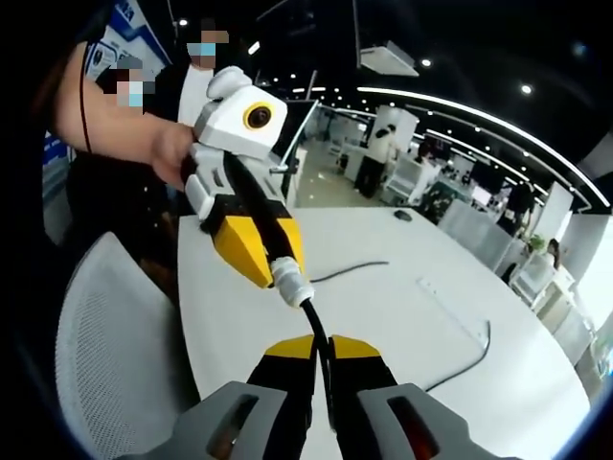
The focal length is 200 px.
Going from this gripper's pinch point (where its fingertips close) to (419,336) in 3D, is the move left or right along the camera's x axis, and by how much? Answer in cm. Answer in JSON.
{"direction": "right", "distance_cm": 21.9}

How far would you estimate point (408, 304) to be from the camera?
44.3 cm

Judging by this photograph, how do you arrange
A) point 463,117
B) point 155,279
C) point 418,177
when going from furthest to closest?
point 463,117
point 418,177
point 155,279

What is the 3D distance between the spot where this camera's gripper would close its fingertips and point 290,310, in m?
0.249

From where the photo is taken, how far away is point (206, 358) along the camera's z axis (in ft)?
0.758

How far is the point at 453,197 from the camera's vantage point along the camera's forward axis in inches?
84.36

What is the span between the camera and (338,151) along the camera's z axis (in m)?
4.633

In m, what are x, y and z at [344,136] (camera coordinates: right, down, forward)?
(0.780, -2.752, 4.989)

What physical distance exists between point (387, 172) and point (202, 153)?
362.2cm

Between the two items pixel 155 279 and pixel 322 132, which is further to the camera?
pixel 322 132

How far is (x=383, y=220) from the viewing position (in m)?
0.854

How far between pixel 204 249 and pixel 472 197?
3.830m

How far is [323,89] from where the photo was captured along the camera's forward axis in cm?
455.0

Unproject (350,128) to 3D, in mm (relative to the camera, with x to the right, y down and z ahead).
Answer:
(930, -2941, 4860)

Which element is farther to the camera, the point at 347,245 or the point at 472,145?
the point at 472,145

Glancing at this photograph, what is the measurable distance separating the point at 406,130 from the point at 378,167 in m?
2.434

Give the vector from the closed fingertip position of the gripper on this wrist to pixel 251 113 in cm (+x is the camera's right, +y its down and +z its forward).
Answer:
(-5.6, -16.3, 1.1)

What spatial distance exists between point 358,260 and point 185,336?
458mm

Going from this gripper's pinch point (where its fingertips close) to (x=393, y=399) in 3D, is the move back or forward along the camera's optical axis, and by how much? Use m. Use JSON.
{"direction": "back", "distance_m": 0.079}

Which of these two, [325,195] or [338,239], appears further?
[325,195]

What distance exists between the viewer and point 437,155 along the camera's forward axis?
2785 millimetres

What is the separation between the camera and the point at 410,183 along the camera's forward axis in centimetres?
245.1

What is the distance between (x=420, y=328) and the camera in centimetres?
38.1

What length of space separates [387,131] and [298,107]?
320.2 centimetres

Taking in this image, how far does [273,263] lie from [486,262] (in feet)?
3.782

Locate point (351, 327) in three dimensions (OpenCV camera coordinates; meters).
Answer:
(0.067, 0.170, 0.356)

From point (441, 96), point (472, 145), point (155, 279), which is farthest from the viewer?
point (472, 145)
